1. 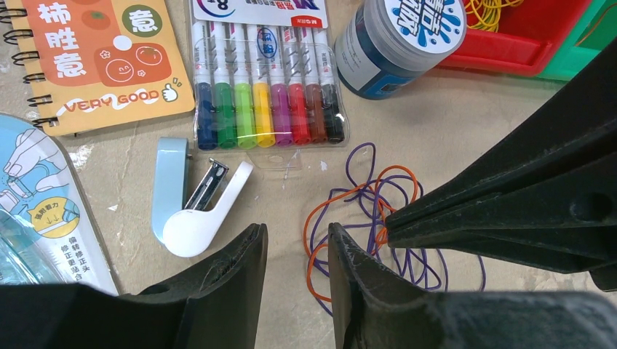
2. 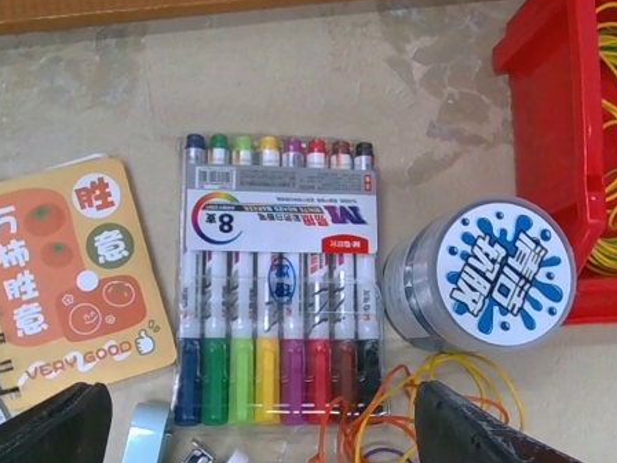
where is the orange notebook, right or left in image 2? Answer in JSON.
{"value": "left"}
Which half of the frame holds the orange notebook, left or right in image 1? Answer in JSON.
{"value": "left"}
